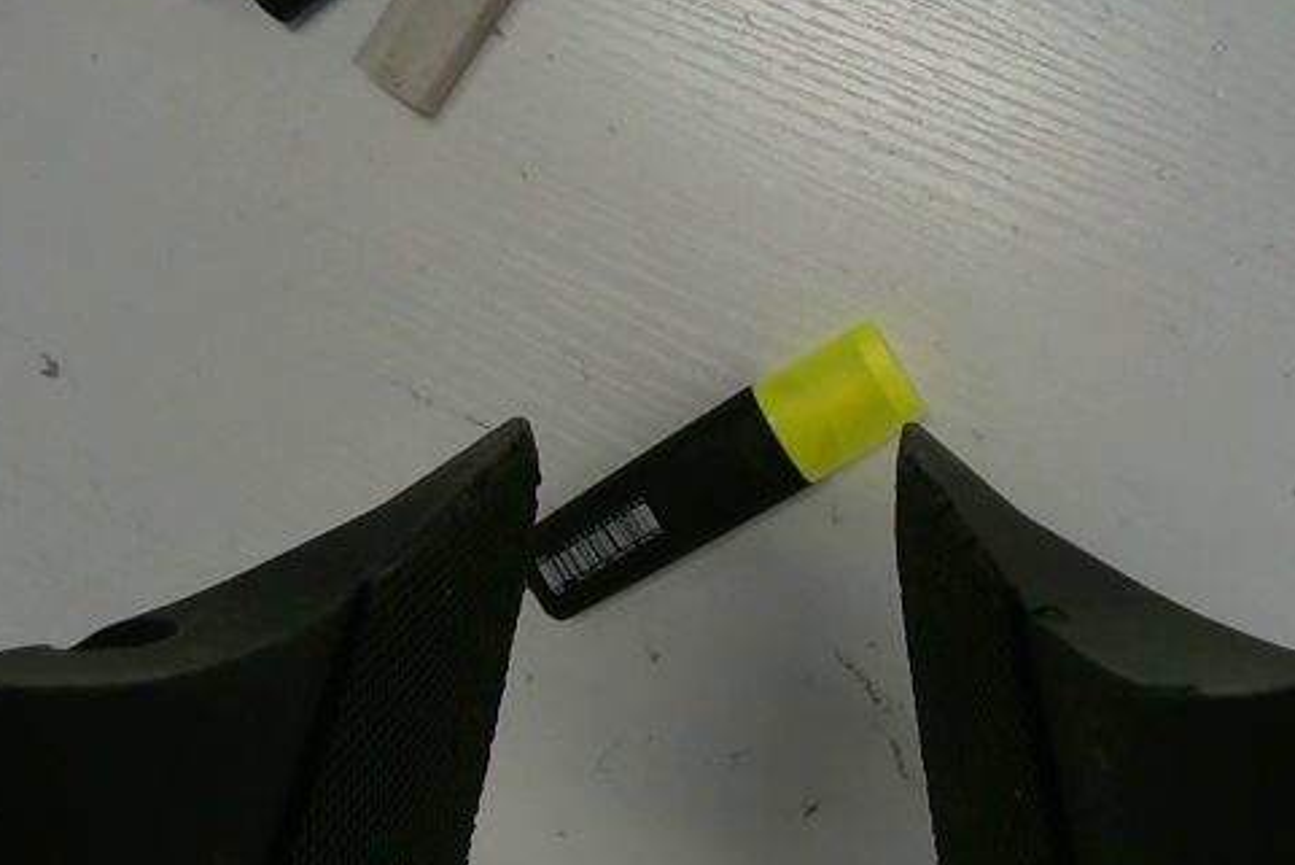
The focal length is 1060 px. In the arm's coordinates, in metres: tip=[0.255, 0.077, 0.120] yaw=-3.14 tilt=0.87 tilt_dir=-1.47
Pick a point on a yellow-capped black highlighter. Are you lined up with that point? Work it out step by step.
Yellow-capped black highlighter: pixel (704, 489)
Where the gripper would land if lowered vertically: (777, 389)
Offset right in the picture ≈ -0.017 m
Offset up in the picture ≈ -0.024 m
Picture right, in the arm's axes = (cos(yaw), sin(yaw)) = (cos(-3.14), sin(-3.14)) = (-1.000, -0.002)
Picture up, in the arm's axes = (-sin(yaw), cos(yaw)) = (0.002, -1.000)
Move = offset right × picture right + offset up × picture up = -0.017 × (-1.000, -0.002) + (-0.024) × (0.002, -1.000) = (0.017, 0.024) m
Goal = tip + move = (0.255, 0.077) + (0.017, 0.024) = (0.272, 0.101) m
Distance to move = √(0.017² + 0.024²) = 0.029 m
Lined up (within 0.02 m)? 0.029 ≥ 0.02, so no
